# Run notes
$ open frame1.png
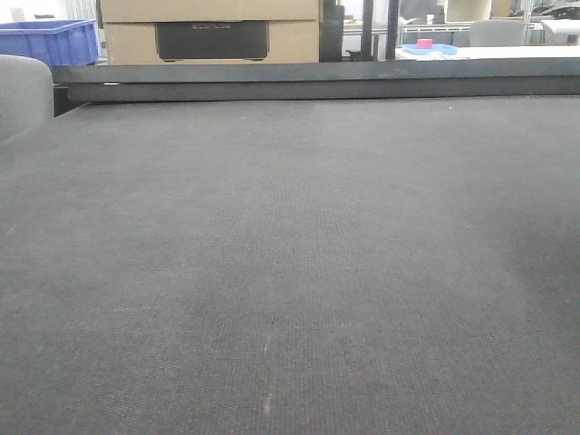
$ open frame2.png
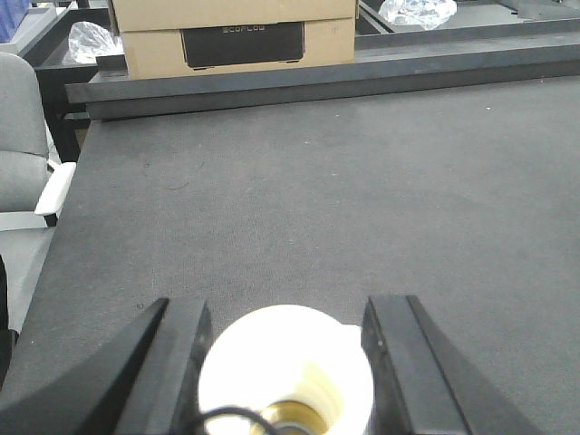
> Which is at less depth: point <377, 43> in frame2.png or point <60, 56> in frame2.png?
point <377, 43> in frame2.png
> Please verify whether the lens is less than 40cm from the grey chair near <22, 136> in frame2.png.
nope
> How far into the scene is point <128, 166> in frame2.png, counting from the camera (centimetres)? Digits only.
79.9
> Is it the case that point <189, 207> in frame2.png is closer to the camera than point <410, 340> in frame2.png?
nope
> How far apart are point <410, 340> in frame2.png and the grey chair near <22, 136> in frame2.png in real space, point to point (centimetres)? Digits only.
120.9
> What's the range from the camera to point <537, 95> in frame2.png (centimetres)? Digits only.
99.9
